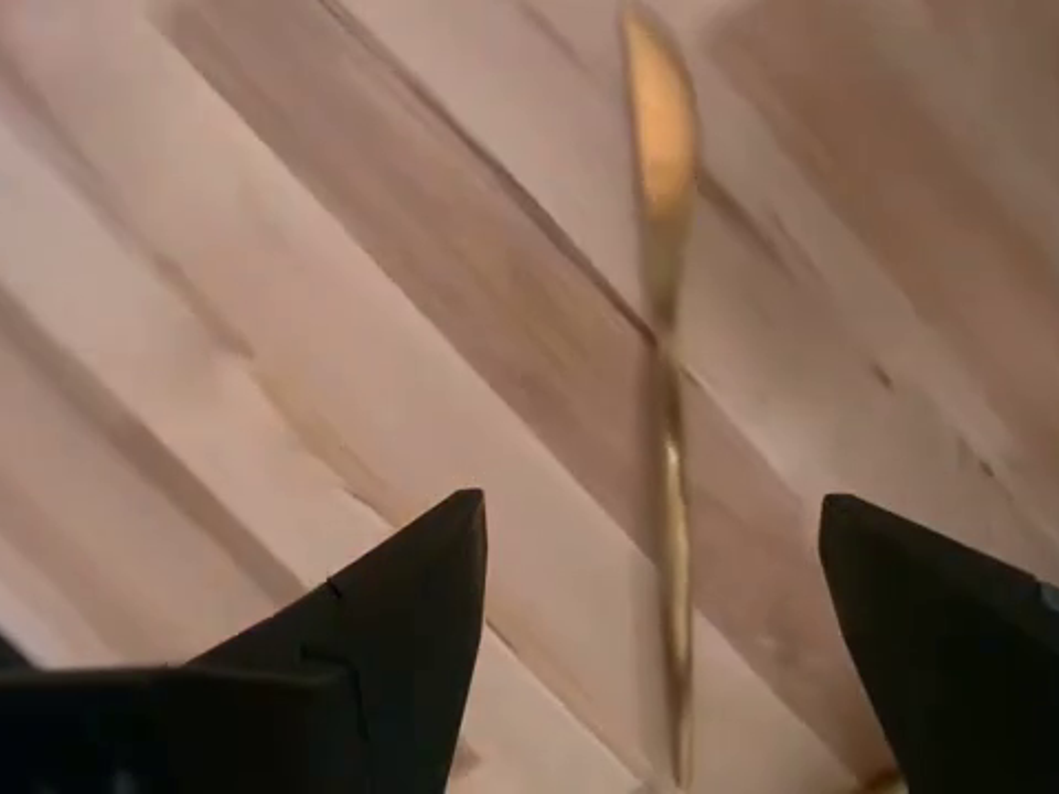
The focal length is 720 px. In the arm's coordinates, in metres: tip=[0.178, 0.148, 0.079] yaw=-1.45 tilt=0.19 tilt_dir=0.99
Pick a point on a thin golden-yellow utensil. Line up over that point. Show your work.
Thin golden-yellow utensil: at (662, 95)
Going straight down, the gripper lands at: (693, 389)
Offset right in the picture ≈ -0.009 m
Offset up in the picture ≈ 0.074 m
Picture right, in the arm's axes = (cos(yaw), sin(yaw)) = (cos(-1.45), sin(-1.45)) = (0.121, -0.993)
Picture up, in the arm's axes = (-sin(yaw), cos(yaw)) = (0.993, 0.121)
Move = offset right × picture right + offset up × picture up = -0.009 × (0.121, -0.993) + 0.074 × (0.993, 0.121) = (0.072, 0.018) m
Goal = tip + move = (0.178, 0.148) + (0.072, 0.018) = (0.250, 0.166) m
Length of the move = √(0.072² + 0.018²) = 0.074 m
Lined up already (within 0.02 m)? 0.074 ≥ 0.02, so no
